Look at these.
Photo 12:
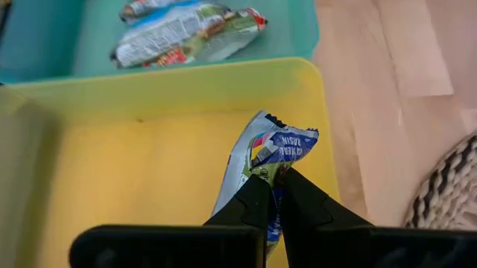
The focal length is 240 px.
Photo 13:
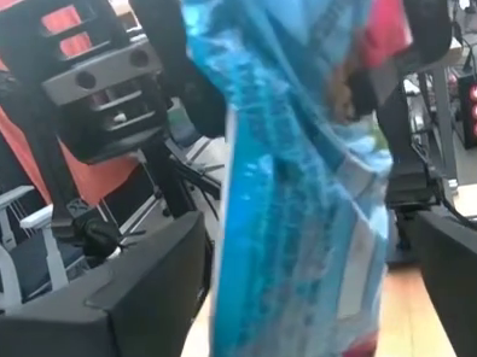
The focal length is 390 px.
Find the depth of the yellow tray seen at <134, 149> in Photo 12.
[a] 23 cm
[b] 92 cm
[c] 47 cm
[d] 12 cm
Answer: a
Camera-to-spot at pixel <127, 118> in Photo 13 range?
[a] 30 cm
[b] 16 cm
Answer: b
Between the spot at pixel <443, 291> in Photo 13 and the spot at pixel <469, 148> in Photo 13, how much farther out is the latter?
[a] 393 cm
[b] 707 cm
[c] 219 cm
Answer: c
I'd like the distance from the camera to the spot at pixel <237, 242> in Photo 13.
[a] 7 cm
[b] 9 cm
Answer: a
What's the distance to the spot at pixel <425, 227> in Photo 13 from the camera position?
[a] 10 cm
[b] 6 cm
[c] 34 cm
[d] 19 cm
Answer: a
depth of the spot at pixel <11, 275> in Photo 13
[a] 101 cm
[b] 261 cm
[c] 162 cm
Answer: c
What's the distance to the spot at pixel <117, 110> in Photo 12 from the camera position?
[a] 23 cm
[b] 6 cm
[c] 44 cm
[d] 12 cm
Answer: a
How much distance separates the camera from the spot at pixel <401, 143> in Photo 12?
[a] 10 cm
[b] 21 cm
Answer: b
